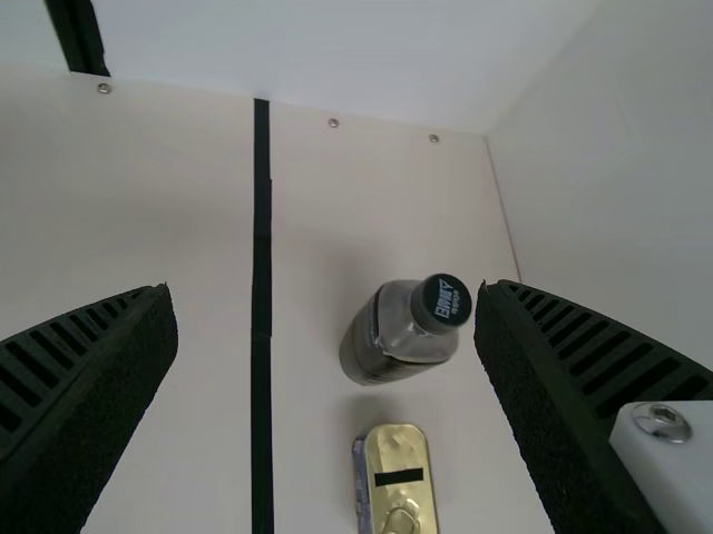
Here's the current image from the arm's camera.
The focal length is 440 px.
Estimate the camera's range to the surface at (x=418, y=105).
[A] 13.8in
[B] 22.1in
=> [B]
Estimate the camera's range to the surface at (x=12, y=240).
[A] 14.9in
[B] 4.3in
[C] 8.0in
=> [A]
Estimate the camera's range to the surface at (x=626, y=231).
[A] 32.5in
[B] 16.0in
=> [B]
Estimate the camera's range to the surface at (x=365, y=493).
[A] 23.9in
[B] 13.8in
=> [B]
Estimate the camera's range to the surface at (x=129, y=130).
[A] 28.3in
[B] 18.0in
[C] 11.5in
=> [B]
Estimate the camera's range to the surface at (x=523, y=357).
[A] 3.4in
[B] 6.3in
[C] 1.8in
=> [A]
